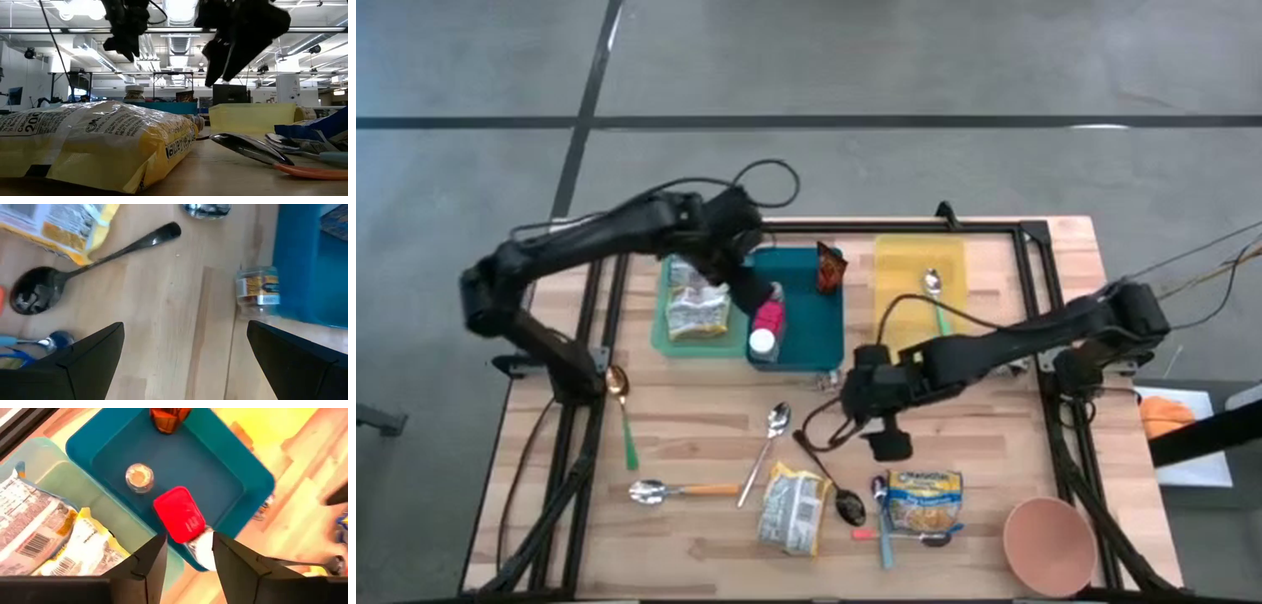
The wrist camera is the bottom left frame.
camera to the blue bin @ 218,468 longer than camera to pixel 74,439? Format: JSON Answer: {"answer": true}
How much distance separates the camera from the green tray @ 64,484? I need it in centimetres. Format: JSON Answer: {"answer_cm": 27.5}
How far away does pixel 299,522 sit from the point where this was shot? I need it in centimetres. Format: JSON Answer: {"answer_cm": 35.7}
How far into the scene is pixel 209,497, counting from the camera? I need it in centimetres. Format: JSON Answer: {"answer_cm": 31.9}
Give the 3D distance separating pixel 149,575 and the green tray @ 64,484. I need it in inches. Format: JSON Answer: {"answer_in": 10.9}
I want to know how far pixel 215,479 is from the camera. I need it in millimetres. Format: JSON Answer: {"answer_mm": 320}
